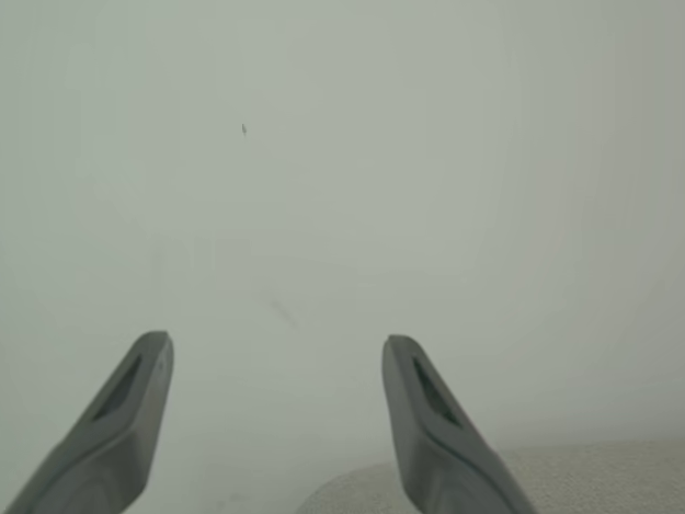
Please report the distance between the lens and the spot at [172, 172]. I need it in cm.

Maybe 47.3 cm.

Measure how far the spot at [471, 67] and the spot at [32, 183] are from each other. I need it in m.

~0.400 m

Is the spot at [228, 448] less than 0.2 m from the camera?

no

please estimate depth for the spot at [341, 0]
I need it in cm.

It's 46.8 cm away.

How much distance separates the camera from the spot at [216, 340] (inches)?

The camera is 20.1 in from the spot at [216, 340].

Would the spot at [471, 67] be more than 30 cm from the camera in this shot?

yes

